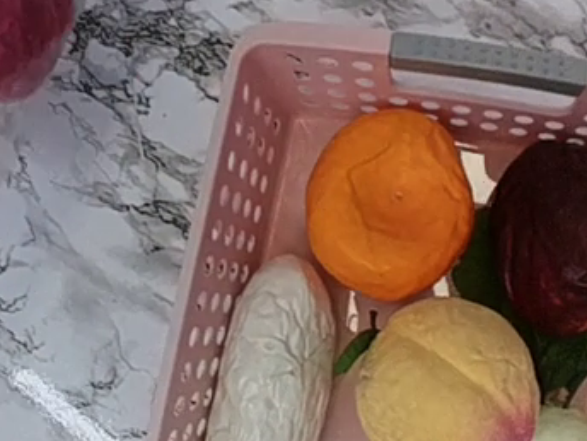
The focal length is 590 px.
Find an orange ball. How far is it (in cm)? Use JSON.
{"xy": [389, 209], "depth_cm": 23.6}
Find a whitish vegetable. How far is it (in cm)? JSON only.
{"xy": [268, 412], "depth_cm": 23.8}
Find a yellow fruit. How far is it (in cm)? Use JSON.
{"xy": [447, 380], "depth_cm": 19.7}
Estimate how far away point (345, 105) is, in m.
0.277
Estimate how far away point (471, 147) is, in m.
0.278
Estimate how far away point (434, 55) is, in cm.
21.1
